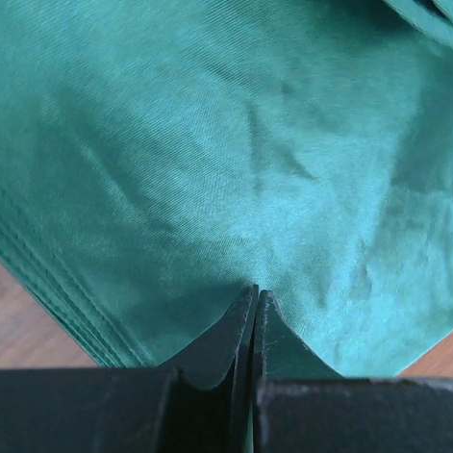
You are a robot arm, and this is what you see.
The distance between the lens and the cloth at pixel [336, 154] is 0.155 m.
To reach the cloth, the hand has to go right.
